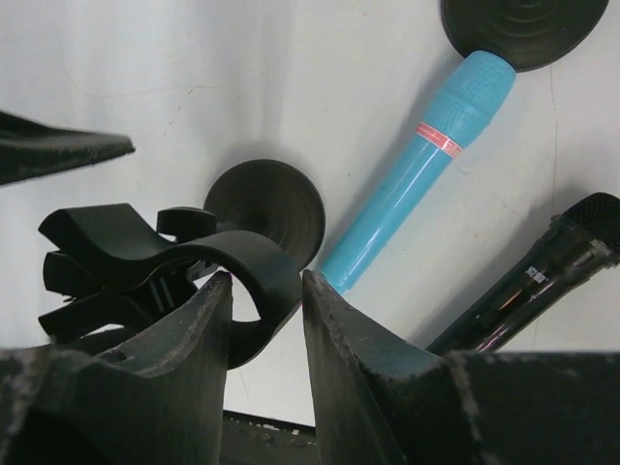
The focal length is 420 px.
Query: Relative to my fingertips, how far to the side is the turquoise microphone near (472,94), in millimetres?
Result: Right by 141 millimetres
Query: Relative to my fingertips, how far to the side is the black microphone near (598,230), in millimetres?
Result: Right by 221 millimetres
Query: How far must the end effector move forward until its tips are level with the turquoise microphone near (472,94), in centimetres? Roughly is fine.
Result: About 18 centimetres
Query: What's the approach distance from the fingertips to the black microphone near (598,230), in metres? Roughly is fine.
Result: About 0.10 metres
